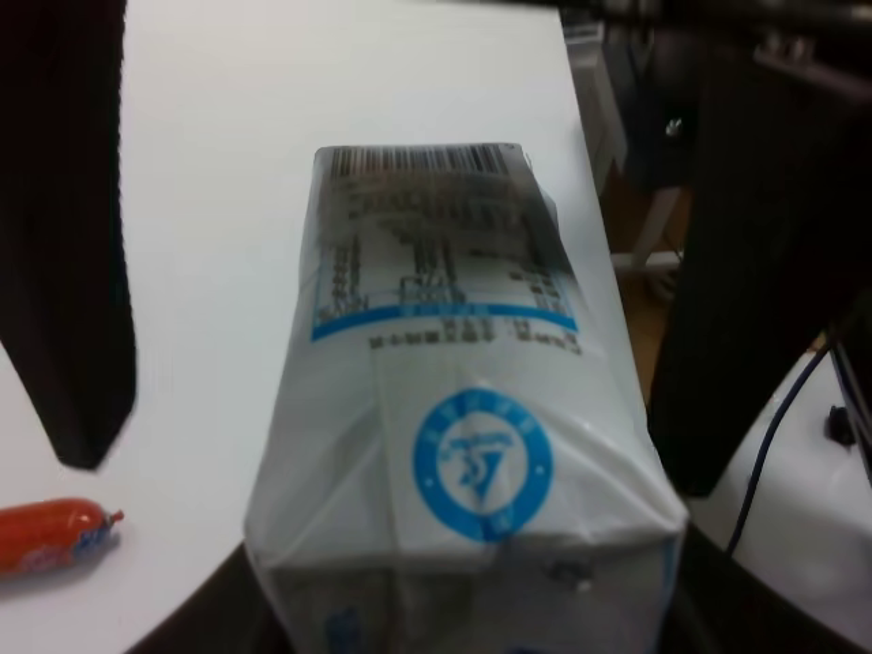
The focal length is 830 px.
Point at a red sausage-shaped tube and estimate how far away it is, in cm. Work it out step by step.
Pixel: (48, 530)
Edge pixels: (54, 500), (65, 568)
Size in the image = √((65 − 54)² + (568 − 500)²) = 69 px
Physical size ≈ 2.8 cm
Distance = focal length × physical size ÷ size in the image = 830 × 2.8 ÷ 69 = 33.7 cm
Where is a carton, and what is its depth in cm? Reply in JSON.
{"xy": [451, 409], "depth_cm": 8.2}
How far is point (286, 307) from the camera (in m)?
0.425
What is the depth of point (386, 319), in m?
0.094
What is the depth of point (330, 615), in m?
0.078
